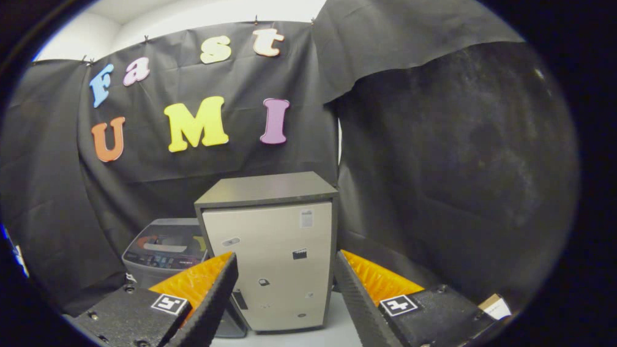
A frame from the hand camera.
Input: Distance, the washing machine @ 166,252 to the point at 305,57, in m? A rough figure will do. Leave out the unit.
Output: 1.31
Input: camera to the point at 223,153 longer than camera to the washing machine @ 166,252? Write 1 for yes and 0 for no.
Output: 1
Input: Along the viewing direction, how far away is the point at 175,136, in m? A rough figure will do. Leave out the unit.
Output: 0.87
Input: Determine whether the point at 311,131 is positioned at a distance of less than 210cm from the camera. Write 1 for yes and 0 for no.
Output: 1
